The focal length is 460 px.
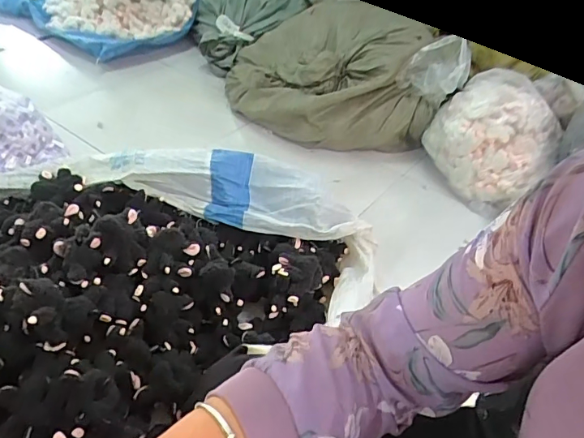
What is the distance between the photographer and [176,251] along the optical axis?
3.312ft

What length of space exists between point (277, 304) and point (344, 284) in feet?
0.50

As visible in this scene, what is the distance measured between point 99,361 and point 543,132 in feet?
4.13

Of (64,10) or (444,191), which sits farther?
(64,10)

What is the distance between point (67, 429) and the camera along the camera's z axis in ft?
2.50

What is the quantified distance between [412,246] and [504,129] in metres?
0.42

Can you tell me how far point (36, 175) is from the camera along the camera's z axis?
117.9cm

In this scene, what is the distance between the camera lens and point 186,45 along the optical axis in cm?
175.9

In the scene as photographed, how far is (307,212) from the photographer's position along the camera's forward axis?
1094mm

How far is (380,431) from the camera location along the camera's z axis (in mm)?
377

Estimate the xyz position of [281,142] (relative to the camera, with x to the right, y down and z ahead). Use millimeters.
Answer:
(-37, -257, 1561)

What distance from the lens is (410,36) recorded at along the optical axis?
1497 millimetres

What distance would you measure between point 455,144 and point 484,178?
128 millimetres

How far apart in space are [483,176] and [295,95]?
2.061ft

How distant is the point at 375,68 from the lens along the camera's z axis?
1.46m

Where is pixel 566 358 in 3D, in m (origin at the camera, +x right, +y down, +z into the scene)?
(0.155, 0.079, 0.263)

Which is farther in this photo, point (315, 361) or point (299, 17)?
point (299, 17)

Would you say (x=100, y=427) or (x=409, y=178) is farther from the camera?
(x=409, y=178)

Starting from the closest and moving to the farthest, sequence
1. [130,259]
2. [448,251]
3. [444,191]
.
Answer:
[130,259]
[448,251]
[444,191]

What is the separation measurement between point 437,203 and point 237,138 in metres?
0.69

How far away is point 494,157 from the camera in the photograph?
4.320ft

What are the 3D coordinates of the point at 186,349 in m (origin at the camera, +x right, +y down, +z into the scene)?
(-0.215, 0.267, 0.954)

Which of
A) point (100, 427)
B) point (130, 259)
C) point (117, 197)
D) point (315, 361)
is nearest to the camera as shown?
point (315, 361)
